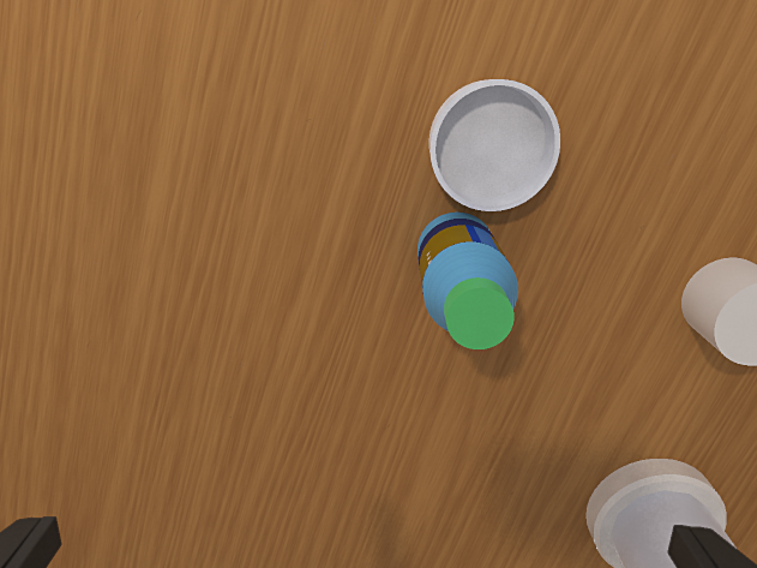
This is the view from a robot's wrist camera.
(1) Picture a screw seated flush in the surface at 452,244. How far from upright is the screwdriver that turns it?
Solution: Around 90°
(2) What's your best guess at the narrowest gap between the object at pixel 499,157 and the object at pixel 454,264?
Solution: Around 0.8 centimetres
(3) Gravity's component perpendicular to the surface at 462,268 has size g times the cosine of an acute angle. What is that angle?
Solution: Around 64°
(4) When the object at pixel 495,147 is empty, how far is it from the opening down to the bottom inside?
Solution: Around 1.9 centimetres
